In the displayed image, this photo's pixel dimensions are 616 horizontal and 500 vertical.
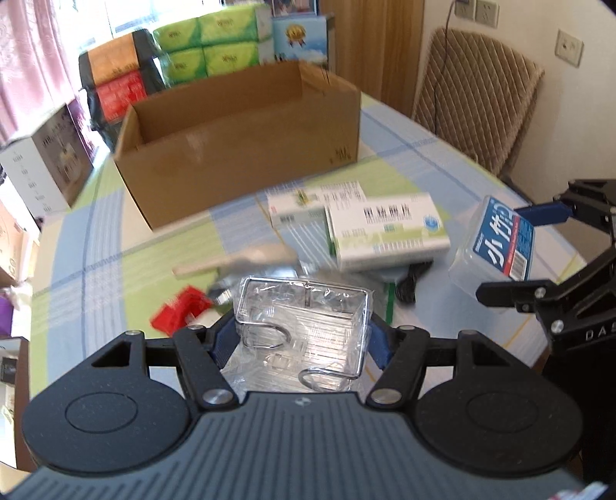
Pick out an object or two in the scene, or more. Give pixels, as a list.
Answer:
- wire rack (308, 319)
- spoon (239, 259)

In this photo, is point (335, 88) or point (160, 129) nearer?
point (335, 88)

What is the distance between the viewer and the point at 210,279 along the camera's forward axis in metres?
0.322

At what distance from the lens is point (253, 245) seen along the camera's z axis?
0.354m

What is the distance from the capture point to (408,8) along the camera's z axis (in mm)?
703

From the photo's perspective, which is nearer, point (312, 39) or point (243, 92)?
point (243, 92)

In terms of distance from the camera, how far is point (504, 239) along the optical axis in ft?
0.536

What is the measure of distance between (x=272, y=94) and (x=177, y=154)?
28.5cm

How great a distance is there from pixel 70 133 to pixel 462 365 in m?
0.665

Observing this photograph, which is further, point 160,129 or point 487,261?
point 160,129

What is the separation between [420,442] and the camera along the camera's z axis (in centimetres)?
4.3

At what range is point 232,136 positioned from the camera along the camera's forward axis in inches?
12.85

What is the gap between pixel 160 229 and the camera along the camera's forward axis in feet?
1.243

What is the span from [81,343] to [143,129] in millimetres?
379

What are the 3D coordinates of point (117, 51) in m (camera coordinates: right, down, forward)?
(-0.370, -0.386, 0.384)

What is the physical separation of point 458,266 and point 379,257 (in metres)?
0.110

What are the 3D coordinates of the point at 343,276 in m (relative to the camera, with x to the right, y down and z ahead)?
(0.038, 0.029, 0.263)

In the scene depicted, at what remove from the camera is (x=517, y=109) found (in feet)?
1.937
